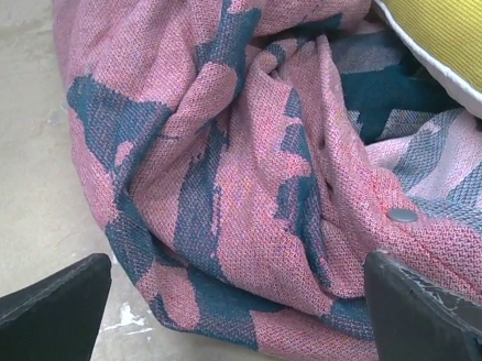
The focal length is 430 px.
(1) How far must you still advance to be level with the snap at pixel (403, 216)? Answer in a sentence.
Solution: The approach-axis offset between the TCP and the snap at pixel (403, 216) is 2.6 cm.
(2) In this picture, the snap at pixel (403, 216) is left of the gripper or right? Answer in a sentence.
Solution: To reach the snap at pixel (403, 216), the hand has to go right.
